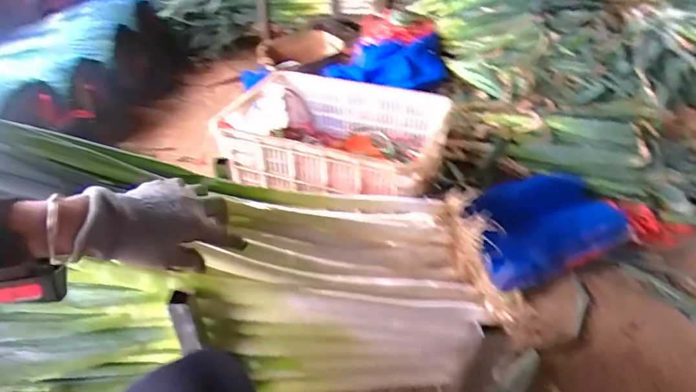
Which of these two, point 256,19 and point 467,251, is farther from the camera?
point 256,19

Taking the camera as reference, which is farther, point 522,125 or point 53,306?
point 522,125

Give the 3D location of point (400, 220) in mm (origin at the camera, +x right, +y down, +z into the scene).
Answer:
(88, 41, 750)

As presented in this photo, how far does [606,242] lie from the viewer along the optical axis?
42.19 inches

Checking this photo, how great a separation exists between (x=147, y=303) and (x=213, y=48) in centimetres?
229.4

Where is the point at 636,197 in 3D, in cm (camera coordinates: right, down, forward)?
(77.9, 0.4, 119.9)

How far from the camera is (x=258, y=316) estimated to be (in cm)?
54.3

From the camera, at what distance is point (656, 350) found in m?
0.886

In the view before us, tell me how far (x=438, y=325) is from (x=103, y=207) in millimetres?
414

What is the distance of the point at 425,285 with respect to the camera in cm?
61.2

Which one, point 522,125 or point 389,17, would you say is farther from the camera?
point 389,17

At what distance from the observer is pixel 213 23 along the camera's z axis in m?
2.345

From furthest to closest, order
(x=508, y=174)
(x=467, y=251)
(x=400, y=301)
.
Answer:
(x=508, y=174) → (x=467, y=251) → (x=400, y=301)

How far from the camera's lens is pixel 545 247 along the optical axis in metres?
1.132

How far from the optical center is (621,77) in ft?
4.624

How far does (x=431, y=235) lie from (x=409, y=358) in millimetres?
188

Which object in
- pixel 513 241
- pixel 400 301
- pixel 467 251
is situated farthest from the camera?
pixel 513 241

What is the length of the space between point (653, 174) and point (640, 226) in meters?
0.162

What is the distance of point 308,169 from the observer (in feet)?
3.322

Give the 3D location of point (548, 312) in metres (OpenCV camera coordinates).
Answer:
(0.422, 0.246, 0.938)

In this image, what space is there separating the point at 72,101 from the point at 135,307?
1324mm

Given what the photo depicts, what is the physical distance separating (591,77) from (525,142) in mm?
453

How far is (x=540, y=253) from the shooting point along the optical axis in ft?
3.712
